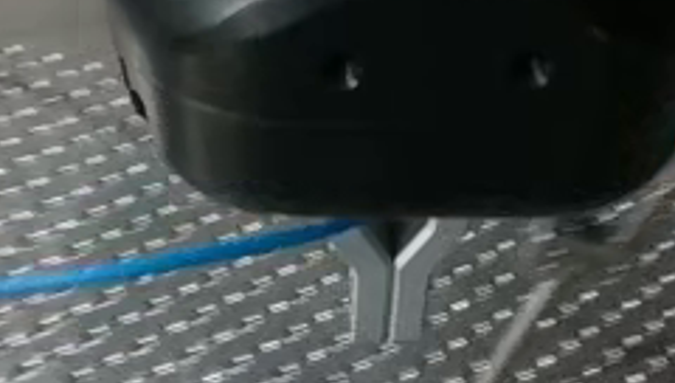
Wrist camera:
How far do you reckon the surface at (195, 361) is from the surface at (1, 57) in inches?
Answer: ~7.9 inches
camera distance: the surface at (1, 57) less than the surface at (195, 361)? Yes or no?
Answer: No
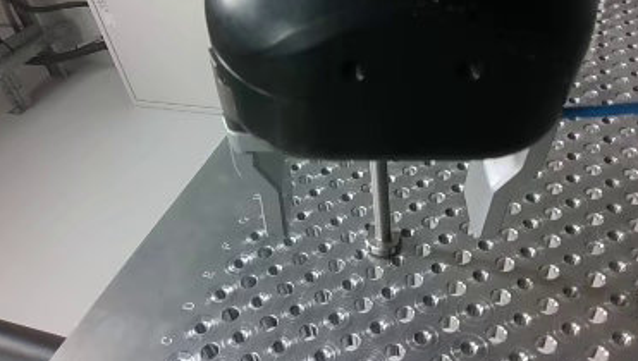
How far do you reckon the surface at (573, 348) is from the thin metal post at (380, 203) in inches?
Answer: ~4.0 inches
